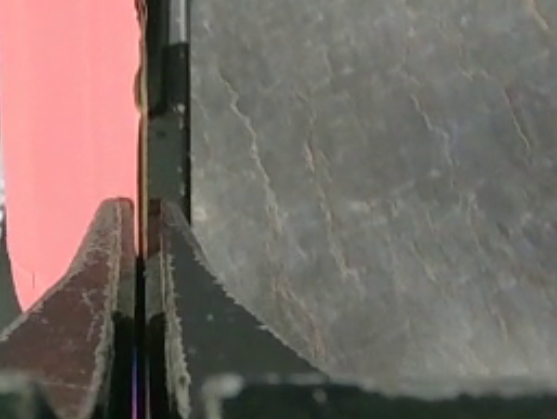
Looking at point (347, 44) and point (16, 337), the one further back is point (347, 44).
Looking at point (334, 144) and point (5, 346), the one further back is point (334, 144).
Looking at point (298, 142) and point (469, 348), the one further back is point (298, 142).
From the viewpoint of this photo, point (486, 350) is 34.6 cm away.
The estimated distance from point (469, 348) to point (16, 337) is 28.2 cm.
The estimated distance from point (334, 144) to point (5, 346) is 33.8 cm.
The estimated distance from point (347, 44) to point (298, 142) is 6.1 cm.
